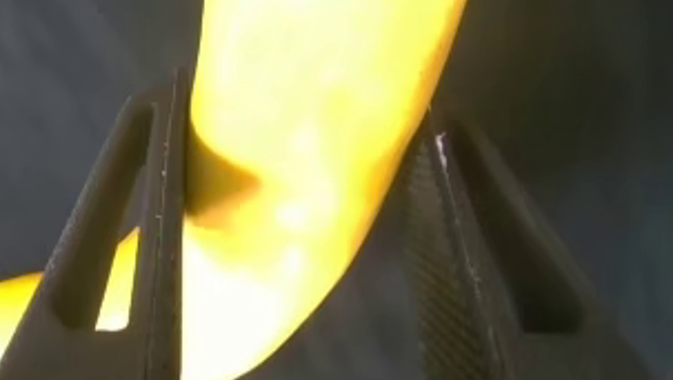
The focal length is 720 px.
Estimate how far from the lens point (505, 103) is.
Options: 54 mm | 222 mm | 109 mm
222 mm
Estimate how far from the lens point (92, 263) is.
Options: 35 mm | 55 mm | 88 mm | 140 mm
88 mm
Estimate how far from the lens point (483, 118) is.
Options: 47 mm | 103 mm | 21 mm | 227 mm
227 mm
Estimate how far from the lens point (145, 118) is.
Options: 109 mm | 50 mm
109 mm
